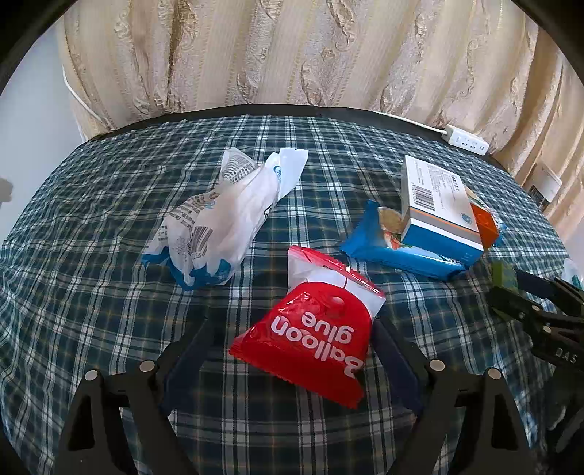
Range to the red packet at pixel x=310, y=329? Around 96 mm.
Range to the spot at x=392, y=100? Around 358 mm.
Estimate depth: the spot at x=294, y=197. Around 193 mm.
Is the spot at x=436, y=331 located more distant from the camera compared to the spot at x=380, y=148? No.
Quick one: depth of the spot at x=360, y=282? Around 113 mm.
